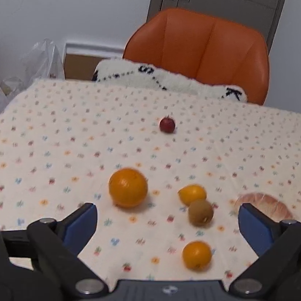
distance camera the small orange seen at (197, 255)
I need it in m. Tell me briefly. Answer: About 0.209 metres from the camera.
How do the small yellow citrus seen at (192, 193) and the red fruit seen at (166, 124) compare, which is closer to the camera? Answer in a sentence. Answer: The nearer one is the small yellow citrus.
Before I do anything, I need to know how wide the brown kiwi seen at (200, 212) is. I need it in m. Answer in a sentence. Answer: I'd put it at 0.024 metres.
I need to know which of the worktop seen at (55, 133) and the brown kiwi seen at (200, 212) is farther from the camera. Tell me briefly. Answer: The worktop.
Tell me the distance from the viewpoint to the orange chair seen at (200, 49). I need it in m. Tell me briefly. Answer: 0.854 metres, roughly.
